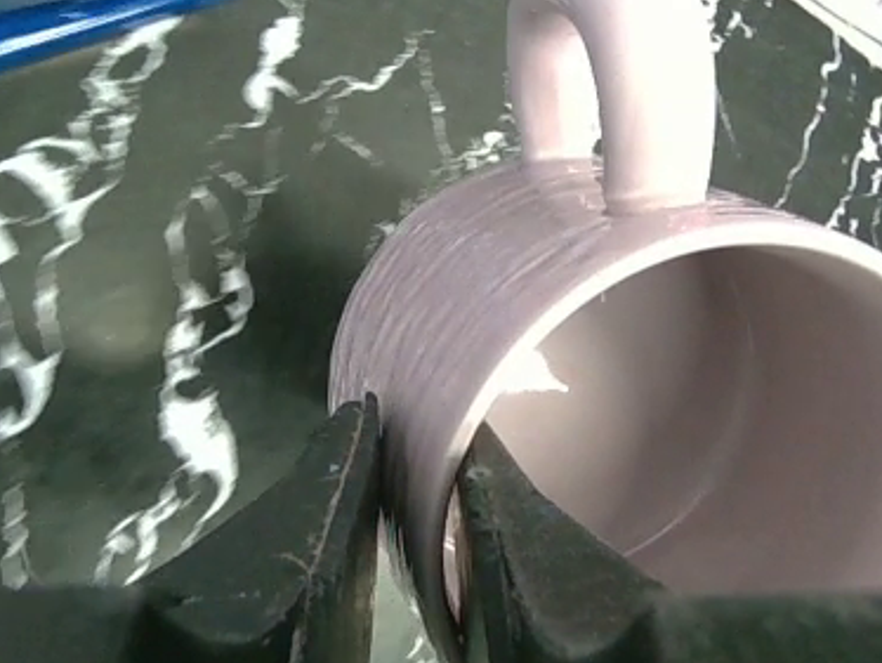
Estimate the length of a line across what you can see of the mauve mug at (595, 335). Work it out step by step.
Physical span ~ 7.0 cm
Endpoints: (386, 421), (840, 235)
Span in the image = sqrt((840 - 386)**2 + (421 - 235)**2) = 491 px
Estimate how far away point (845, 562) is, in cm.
16.5
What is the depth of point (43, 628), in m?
0.033
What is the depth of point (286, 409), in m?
0.263
